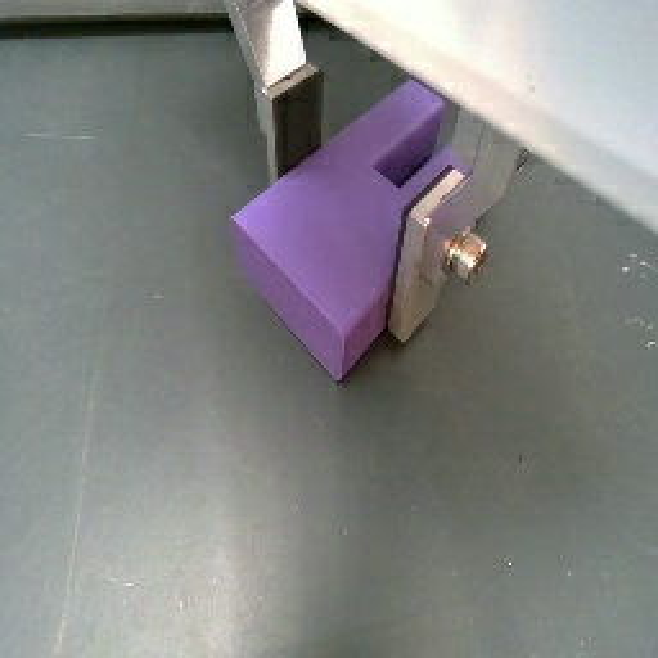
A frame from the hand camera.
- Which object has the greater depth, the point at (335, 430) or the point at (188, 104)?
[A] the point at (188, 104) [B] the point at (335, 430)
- [A] the point at (188, 104)
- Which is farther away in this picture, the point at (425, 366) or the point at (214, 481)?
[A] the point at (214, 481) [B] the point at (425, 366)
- [B] the point at (425, 366)
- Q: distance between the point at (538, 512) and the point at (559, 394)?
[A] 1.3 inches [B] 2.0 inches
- [A] 1.3 inches
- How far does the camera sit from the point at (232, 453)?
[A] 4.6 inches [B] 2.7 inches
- [A] 4.6 inches
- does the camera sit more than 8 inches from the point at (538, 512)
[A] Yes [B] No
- [B] No
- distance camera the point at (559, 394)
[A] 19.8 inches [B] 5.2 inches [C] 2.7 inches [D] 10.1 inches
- [B] 5.2 inches
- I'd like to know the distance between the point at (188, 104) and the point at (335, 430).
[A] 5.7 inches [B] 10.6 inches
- [A] 5.7 inches
